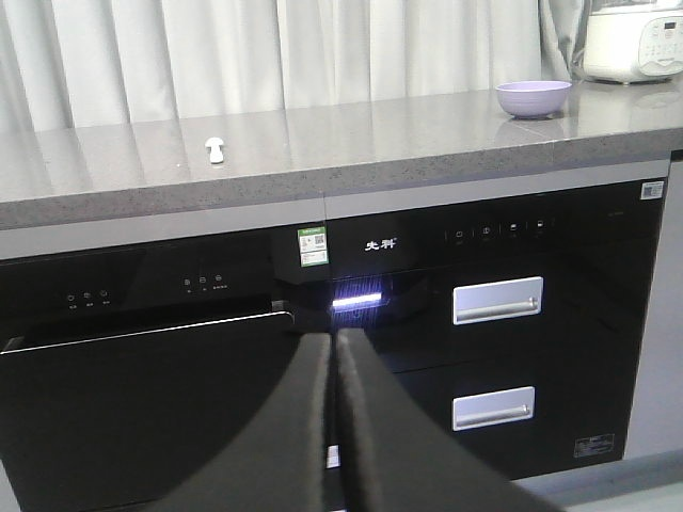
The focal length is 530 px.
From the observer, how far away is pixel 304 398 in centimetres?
8.8

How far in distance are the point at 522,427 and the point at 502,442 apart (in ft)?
0.165

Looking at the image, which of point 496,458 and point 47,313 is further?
point 496,458

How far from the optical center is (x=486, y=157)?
0.822 meters

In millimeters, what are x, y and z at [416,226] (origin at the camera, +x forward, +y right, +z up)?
(867, 143, 13)

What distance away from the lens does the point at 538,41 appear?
140.3 centimetres

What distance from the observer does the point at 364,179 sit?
31.93 inches

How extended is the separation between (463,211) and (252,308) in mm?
381

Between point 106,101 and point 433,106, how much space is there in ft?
2.619

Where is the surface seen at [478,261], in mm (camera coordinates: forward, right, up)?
(908, 255, -46)

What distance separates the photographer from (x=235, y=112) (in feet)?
4.505

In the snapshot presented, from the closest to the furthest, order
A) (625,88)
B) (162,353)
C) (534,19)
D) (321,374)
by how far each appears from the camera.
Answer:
1. (321,374)
2. (162,353)
3. (625,88)
4. (534,19)

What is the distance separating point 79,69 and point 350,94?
0.664 meters

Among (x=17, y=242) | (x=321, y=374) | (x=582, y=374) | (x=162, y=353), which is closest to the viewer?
(x=321, y=374)

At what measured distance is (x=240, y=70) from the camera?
1.337m

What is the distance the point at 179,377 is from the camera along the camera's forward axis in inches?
35.03

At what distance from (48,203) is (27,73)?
0.716 metres

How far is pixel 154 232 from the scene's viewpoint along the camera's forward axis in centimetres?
80.5

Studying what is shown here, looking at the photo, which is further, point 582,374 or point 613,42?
point 613,42

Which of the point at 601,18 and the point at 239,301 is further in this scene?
the point at 601,18

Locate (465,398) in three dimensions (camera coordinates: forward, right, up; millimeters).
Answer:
(1015, 259, -310)

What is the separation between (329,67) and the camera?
4.497 feet

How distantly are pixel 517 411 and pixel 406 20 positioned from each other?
3.136ft
